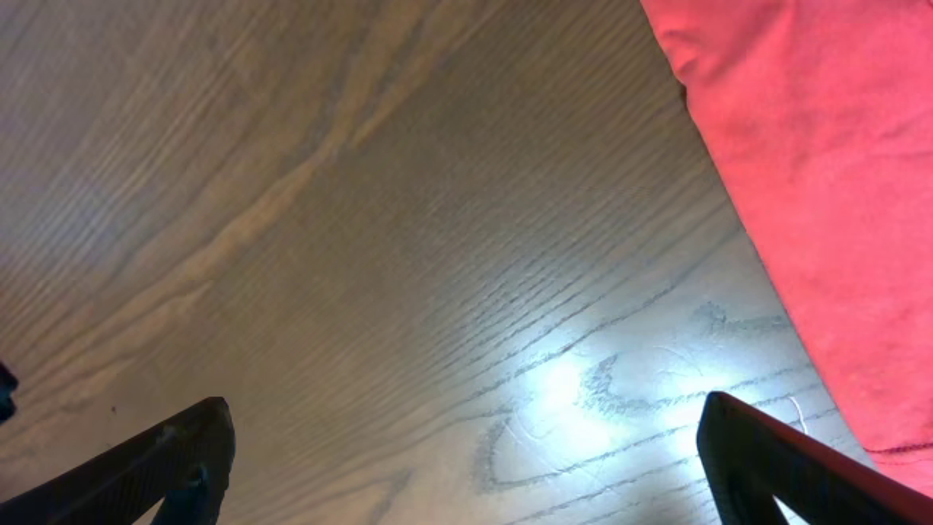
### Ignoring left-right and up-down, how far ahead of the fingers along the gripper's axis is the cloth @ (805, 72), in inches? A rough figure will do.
The cloth @ (805, 72) is 6 inches ahead.

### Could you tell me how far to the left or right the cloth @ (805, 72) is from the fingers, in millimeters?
Should be 146 millimeters right.

